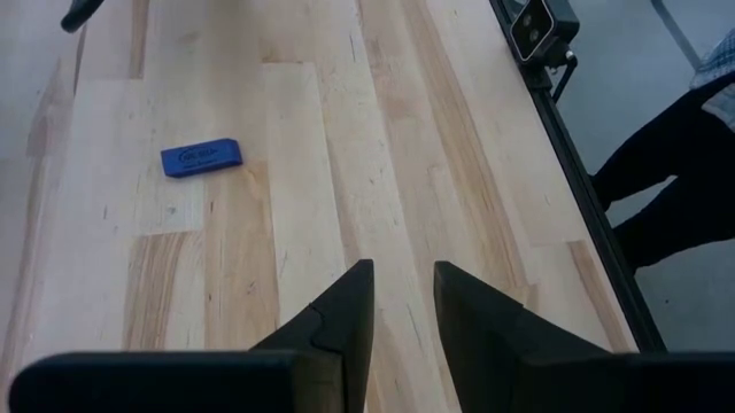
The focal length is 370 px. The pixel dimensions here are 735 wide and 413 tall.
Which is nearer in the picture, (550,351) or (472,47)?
(550,351)

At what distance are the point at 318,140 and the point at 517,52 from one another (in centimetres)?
20.6

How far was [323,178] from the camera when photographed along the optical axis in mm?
263

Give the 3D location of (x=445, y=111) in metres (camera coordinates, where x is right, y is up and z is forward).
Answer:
(0.061, 0.082, 0.306)

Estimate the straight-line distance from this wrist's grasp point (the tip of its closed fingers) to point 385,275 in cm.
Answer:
13.4

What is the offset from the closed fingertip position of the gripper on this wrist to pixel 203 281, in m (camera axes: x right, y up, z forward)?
(-0.110, -0.023, 0.112)

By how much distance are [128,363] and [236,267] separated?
0.20 m

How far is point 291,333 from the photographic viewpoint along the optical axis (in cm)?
6.5

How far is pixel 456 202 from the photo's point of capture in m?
0.27

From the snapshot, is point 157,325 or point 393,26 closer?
point 157,325

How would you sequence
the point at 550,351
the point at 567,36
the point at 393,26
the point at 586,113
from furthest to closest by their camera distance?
the point at 586,113
the point at 393,26
the point at 567,36
the point at 550,351

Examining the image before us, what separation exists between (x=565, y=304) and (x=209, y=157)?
26.1 centimetres

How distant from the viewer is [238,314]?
0.712 feet

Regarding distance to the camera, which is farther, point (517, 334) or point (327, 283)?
point (327, 283)

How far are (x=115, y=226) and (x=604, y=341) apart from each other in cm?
32.3

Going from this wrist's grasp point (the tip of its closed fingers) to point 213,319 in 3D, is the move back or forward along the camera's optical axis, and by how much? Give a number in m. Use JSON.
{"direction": "forward", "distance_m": 0.105}

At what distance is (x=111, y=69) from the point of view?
273 millimetres

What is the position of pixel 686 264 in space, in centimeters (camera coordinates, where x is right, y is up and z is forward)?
(92.3, -15.7, 107.5)

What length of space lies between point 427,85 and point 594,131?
1241mm

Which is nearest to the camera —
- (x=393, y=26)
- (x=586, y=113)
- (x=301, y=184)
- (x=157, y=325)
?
(x=157, y=325)

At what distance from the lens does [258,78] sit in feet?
0.95

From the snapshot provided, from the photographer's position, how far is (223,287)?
222 millimetres

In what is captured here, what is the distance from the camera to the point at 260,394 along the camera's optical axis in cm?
3.6

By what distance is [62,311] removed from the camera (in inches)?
8.01

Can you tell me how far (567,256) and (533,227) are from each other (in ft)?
0.10

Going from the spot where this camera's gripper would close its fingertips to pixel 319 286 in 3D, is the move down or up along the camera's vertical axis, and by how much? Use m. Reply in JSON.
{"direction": "down", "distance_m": 0.028}

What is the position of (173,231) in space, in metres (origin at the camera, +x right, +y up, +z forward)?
(-0.123, -0.013, 0.231)
